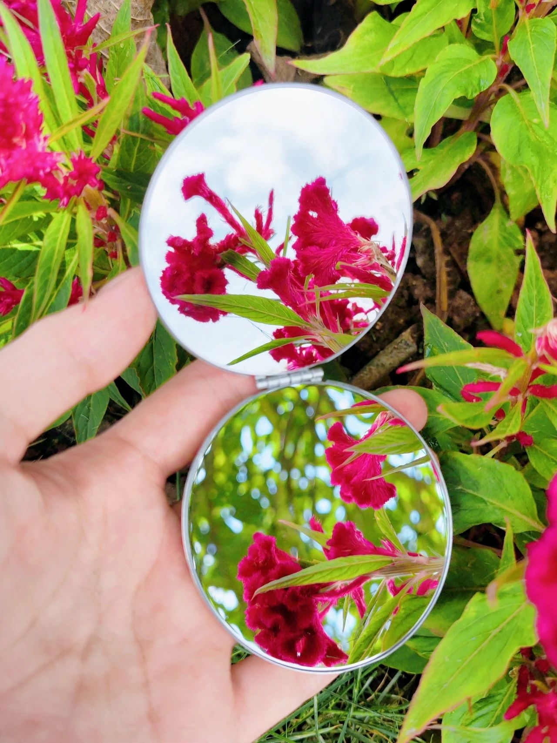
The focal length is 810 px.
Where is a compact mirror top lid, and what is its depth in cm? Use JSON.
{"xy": [253, 241], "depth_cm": 17.8}
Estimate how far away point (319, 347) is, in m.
0.192
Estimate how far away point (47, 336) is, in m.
0.166
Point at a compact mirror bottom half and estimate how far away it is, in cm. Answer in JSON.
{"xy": [316, 528], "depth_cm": 18.7}
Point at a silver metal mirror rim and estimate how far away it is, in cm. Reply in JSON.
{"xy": [202, 590], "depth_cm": 18.6}
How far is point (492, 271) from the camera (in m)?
0.224
